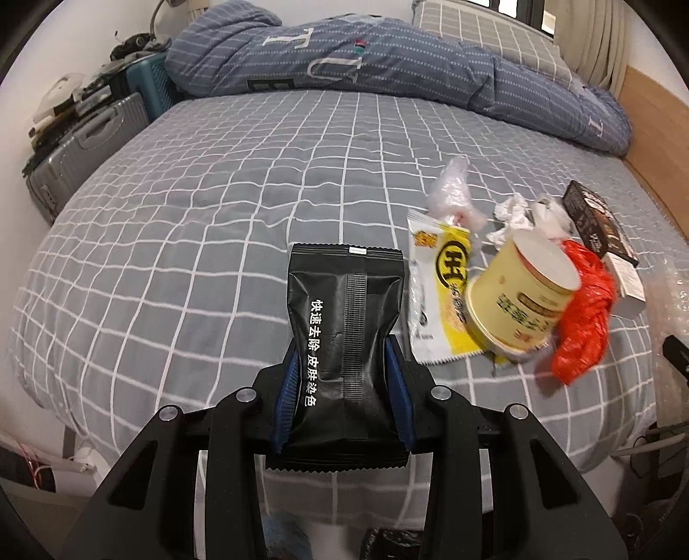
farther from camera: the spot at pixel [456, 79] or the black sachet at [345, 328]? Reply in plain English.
Farther: the spot at pixel [456, 79]
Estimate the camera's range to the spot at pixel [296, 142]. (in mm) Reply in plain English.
It's roughly 377 mm from the lens.
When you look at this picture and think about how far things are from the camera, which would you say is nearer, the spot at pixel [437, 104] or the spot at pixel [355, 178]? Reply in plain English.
The spot at pixel [355, 178], it seems.
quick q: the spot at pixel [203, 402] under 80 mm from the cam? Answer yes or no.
no
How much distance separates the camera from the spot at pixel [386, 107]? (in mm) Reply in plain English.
Depth: 533 mm.
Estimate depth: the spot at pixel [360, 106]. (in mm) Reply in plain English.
Around 527 mm.
